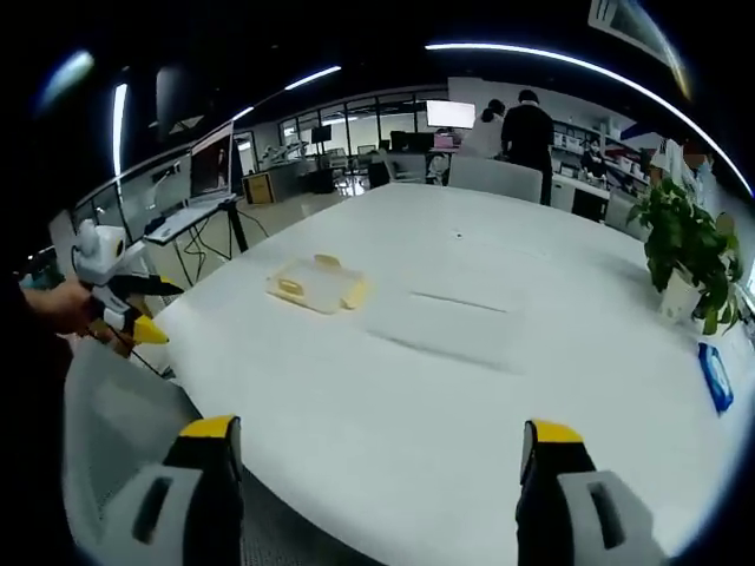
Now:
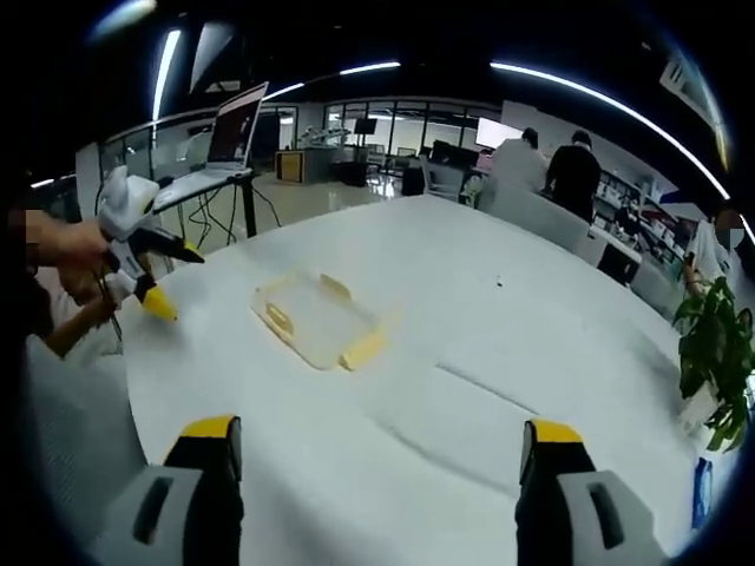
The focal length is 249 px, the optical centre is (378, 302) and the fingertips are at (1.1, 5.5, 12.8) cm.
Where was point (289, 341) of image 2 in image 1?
[301, 301]
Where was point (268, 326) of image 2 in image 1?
[282, 298]
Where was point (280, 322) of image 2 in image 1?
[292, 290]
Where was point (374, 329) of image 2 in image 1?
[362, 281]
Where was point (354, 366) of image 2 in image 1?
[352, 305]
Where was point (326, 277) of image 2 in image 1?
[319, 256]
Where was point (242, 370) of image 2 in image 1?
[270, 330]
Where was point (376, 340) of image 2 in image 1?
[366, 287]
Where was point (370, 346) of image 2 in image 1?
[362, 292]
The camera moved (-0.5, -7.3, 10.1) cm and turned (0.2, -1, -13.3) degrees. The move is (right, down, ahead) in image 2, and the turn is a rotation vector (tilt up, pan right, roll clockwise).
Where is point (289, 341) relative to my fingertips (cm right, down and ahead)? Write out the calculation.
In image 1: (301, 301)
Lens distortion: small
Without the rotation = (301, 301) rotated by (-0.2, 1, 13.3) degrees = (308, 285)
Disparity in y = 285 - 341 = -56 px
Pixels from centre = 285 - 302 = -17 px
Depth = (focal length * move down - pixels from centre * move ahead) / disparity = (249 * (-7.3) - (-17) * 10.1) / (-56) = (-1817.7 - (-171.7)) / (-56) = -1646 / (-56) = 29.4 cm
Right of the camera ~ -11.1 cm
Down from the camera ~ 4.9 cm
From the fingertips = (right, down, depth) - fingertips = (-11.1, 4.9, 29.4) - (1.1, 5.5, 12.8) = (-12.2, -0.6, 16.6) cm
If I closed now, would that point be between the fingertips? no
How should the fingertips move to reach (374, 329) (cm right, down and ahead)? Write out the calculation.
In image 1: (362, 281)
Lens distortion: small
Without the rotation = (362, 281) rotated by (-0.2, 1, 13.3) degrees = (371, 279)
Disparity in y = 279 - 329 = -50 px
Pixels from centre = 279 - 302 = -23 px
Depth = (focal length * move down - pixels from centre * move ahead) / disparity = (249 * (-7.3) - (-23) * 10.1) / (-50) = (-1817.7 - (-232.3)) / (-50) = -1585.4 / (-50) = 31.7 cm
Right of the camera = (x - centre x) * depth / focal length = (374 - 378) * 31.7 / 249 = -0.5 cm
Down from the camera = (y - centre y) * depth / focal length = (329 - 302) * 31.7 / 249 = 3.4 cm
From the fingertips = (right, down, depth) - fingertips = (-0.5, 3.4, 31.7) - (1.1, 5.5, 12.8) = (-1.6, -2.1, 18.9) cm
If I closed now, would that point be between the fingertips? no
